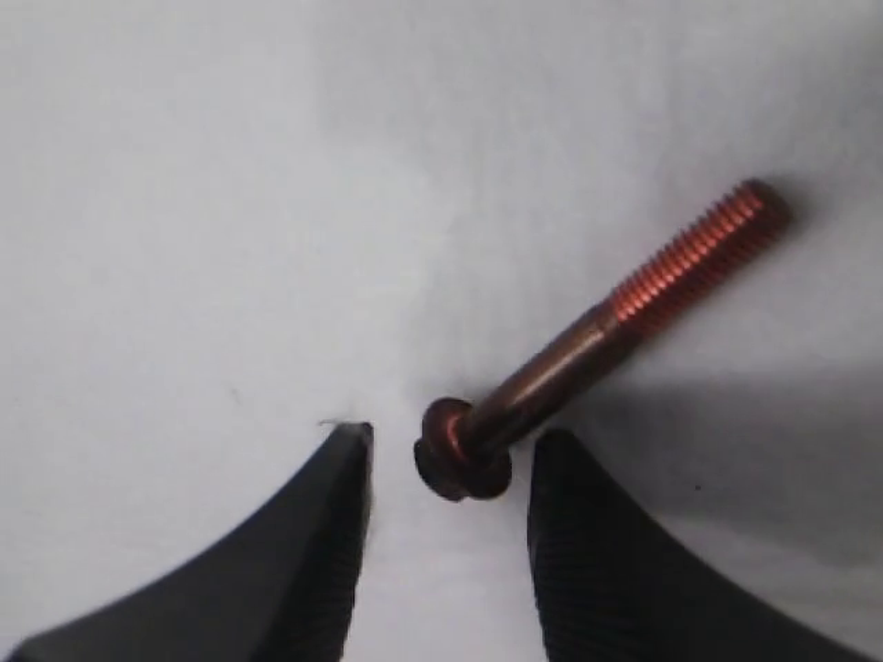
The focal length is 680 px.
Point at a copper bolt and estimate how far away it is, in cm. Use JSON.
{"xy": [461, 455], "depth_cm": 12.4}
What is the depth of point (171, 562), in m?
0.216
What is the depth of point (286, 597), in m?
0.070
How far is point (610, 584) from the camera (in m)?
0.081
